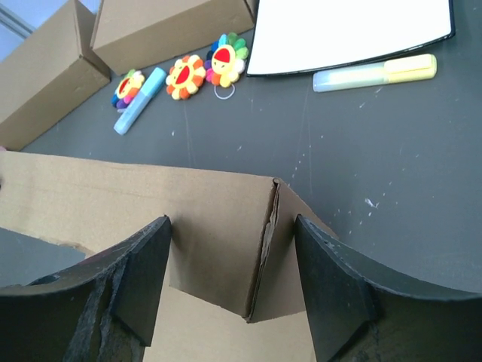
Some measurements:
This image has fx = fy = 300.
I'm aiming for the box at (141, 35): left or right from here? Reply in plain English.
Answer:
To center on the box at (141, 35), the arm must translate left.
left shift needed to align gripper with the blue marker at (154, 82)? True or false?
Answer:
true
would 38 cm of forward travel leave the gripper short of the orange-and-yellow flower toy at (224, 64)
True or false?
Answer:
false
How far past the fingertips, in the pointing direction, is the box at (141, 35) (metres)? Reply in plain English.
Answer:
Looking down the gripper's axis, the fingertips are behind the box at (141, 35) by 0.364 m.
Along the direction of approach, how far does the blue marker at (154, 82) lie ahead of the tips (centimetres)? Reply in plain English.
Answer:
Along where the gripper points, the separation between its tips and the blue marker at (154, 82) is 32.1 cm.
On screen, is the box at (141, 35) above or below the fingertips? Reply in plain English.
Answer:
In the photo, the box at (141, 35) is above the fingertips.
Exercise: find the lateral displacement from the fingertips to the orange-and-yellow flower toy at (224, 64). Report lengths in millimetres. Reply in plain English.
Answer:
Taken left-right from the claw, the orange-and-yellow flower toy at (224, 64) is located 17 mm left.
